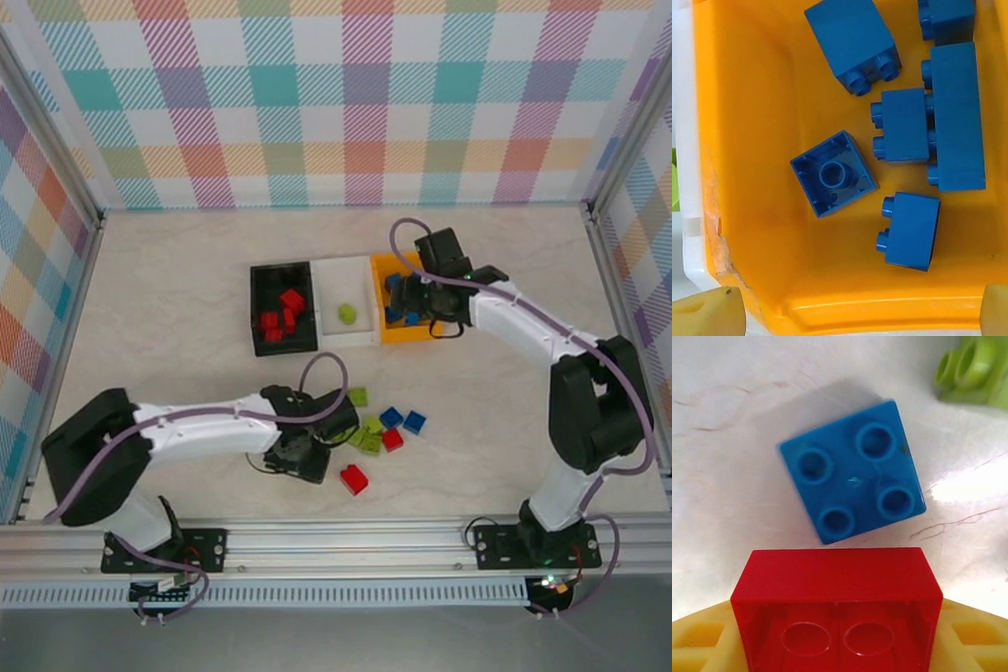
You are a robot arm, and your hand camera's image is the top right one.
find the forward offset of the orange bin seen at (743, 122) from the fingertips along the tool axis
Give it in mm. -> 81 mm.
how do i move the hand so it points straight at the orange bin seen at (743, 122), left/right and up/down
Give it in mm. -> Left by 48 mm / up by 18 mm.
